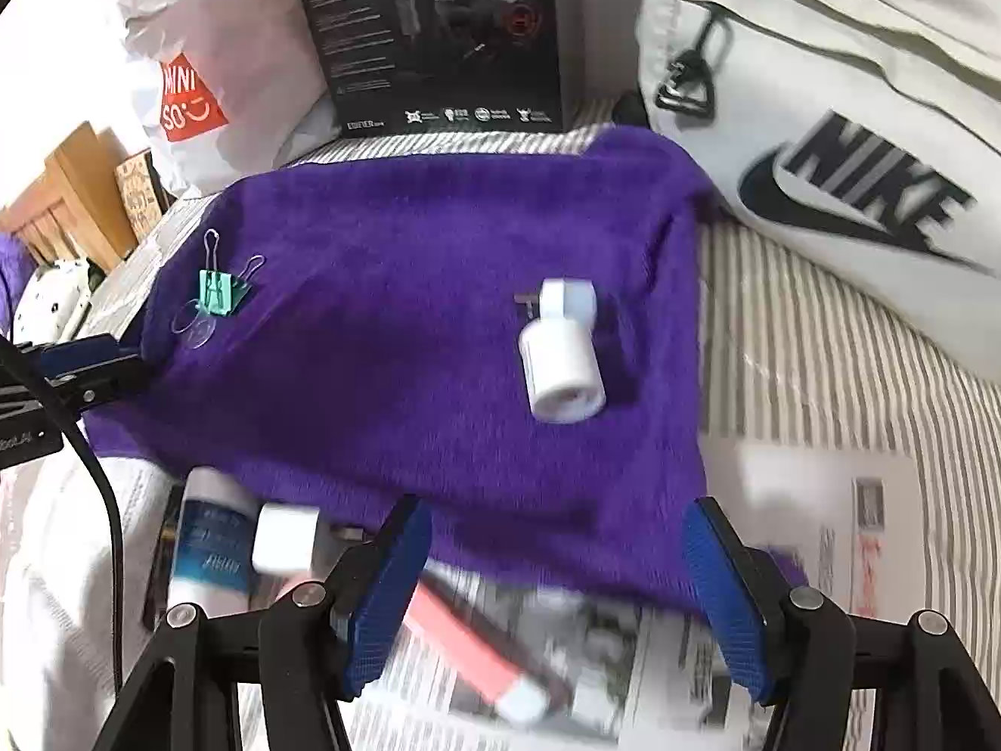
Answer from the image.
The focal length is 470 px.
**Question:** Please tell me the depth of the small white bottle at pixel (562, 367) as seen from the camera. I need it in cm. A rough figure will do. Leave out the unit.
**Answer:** 17

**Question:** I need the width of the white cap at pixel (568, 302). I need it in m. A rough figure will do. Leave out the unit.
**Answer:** 0.03

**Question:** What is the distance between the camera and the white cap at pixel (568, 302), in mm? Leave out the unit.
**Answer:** 194

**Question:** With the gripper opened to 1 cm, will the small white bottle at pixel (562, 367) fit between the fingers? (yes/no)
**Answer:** No

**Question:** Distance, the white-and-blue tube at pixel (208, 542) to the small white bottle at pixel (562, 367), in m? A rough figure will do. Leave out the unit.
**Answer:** 0.16

